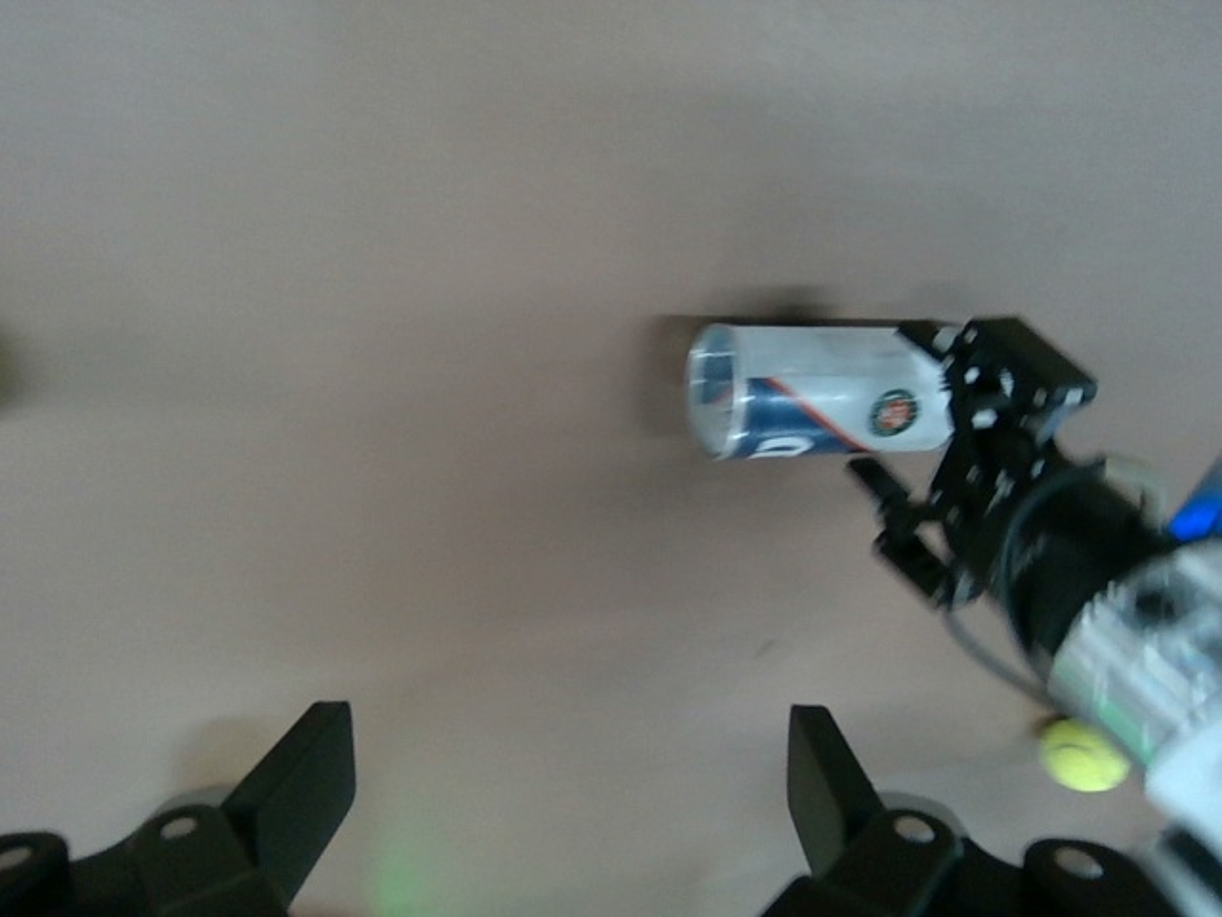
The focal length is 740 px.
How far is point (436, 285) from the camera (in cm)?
39.4
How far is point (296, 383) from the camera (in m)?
0.40
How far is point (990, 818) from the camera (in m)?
0.77
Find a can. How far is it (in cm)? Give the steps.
Pixel: (774, 392)
Opposite edges: (819, 327), (819, 453)
Span in the image = 453 - 327 = 126 px
Physical span ≈ 6.8 cm
Depth = focal length · physical span / span in the image = 740 · 6.8 / 126 = 39.9 cm
